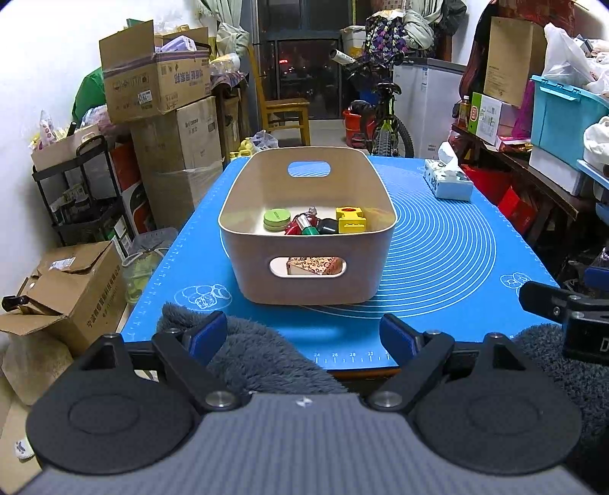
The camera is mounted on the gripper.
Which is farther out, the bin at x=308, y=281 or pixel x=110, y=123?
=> Pixel x=110, y=123.
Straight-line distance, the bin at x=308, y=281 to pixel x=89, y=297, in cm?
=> Around 80.1 centimeters.
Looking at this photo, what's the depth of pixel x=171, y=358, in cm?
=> Around 7.4 centimeters.
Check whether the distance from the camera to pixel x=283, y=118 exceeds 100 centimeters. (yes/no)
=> Yes.
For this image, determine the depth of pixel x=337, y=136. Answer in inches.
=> Around 102.3 inches.
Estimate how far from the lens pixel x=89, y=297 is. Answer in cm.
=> Around 70.3 centimeters.
